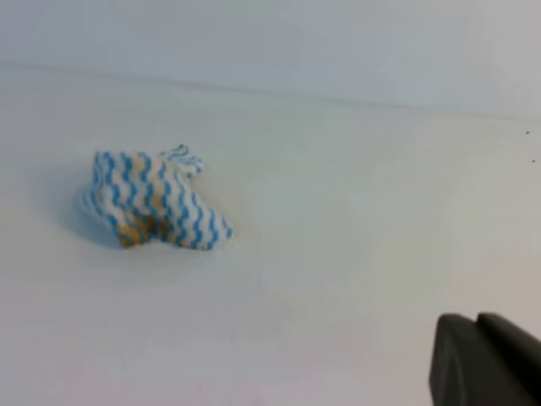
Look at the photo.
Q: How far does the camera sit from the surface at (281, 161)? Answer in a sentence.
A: It's roughly 546 mm from the lens.
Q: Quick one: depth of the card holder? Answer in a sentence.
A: I don't see the card holder anywhere in the frame.
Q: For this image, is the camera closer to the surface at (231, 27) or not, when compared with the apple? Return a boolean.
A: I can't see the apple here.
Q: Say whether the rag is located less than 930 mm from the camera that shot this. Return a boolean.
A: true
